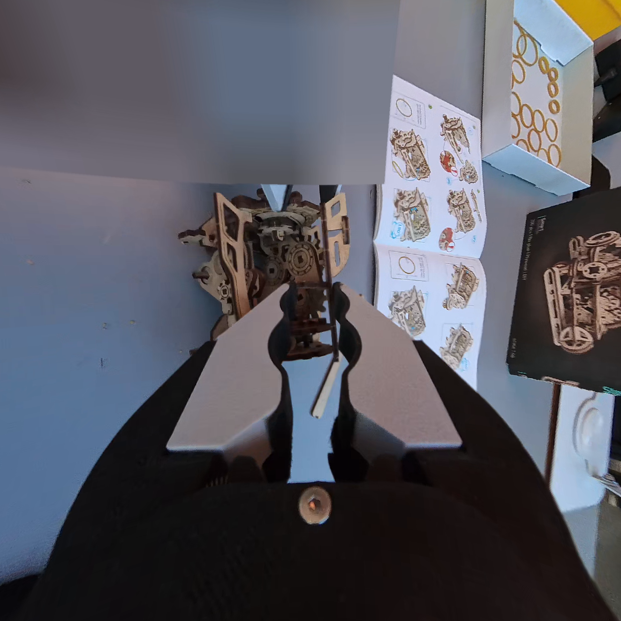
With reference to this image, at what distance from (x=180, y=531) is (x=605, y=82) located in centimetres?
70.6

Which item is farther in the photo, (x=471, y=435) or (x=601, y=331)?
(x=601, y=331)

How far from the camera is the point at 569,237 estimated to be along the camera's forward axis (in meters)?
0.290

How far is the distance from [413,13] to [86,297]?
1.194ft

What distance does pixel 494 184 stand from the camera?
311mm

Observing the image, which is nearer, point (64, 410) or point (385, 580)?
point (385, 580)

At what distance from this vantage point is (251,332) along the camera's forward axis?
100 millimetres

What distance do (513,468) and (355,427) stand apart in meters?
0.034

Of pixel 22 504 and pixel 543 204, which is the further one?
pixel 543 204

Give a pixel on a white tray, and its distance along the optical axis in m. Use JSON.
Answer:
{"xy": [499, 83], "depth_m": 0.281}

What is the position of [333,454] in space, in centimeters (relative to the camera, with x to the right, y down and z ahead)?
(1.9, 11.5, 22.5)

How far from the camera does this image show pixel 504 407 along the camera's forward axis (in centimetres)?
32.1

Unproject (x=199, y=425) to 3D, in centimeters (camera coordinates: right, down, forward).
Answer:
(-2.7, 2.8, 6.9)

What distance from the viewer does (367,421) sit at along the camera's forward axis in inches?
2.69

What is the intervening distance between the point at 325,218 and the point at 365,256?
10.2 centimetres

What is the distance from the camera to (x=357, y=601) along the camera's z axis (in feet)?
0.131

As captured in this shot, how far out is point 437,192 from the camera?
0.259 m

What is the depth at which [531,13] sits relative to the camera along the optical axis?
31.3cm
